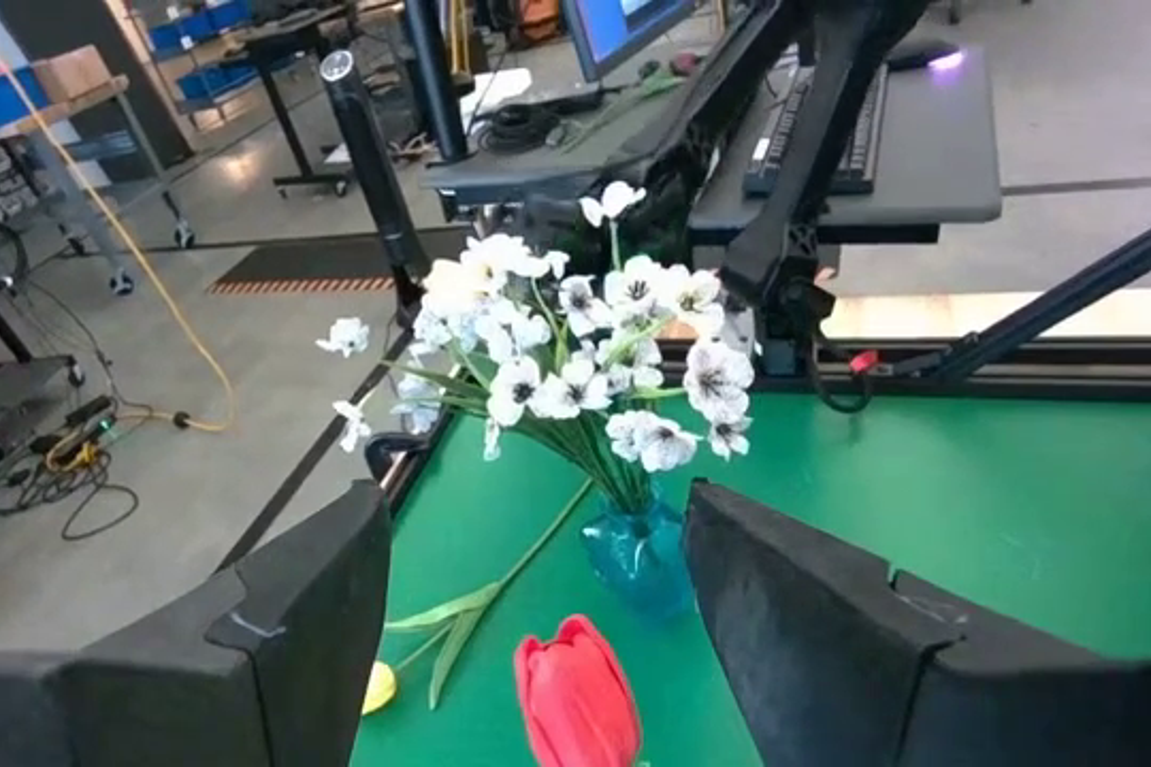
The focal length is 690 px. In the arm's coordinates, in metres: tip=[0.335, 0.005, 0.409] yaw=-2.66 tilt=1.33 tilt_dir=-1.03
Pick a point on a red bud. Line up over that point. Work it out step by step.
Red bud: pixel (578, 693)
Where the gripper would land: below the image
Offset right in the image ≈ -0.005 m
Offset up in the image ≈ 0.029 m
Image right, in the arm's axes = (cos(yaw), sin(yaw)) = (cos(-2.66), sin(-2.66)) = (-0.886, -0.463)
Image up, in the arm's axes = (-sin(yaw), cos(yaw)) = (0.463, -0.886)
Move = offset right × image right + offset up × image up = -0.005 × (-0.886, -0.463) + 0.029 × (0.463, -0.886) = (0.018, -0.023) m
New position = tip + move = (0.335, 0.005) + (0.018, -0.023) = (0.353, -0.018) m
Distance to move = √(0.018² + (-0.023)²) = 0.029 m
Already lined up (within 0.02 m)? 0.029 ≥ 0.02, so no
